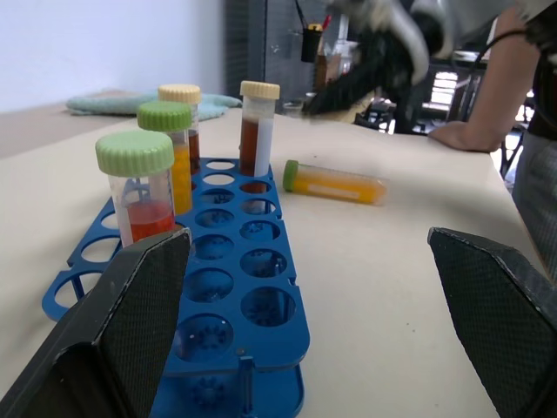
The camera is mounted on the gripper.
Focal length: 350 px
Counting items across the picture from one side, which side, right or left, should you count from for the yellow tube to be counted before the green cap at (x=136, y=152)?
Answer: right
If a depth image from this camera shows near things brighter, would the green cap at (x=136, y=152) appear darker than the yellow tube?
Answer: no
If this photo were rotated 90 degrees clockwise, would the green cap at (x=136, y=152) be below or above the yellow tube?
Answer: above
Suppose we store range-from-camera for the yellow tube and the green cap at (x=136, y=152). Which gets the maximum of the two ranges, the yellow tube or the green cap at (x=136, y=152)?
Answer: the yellow tube
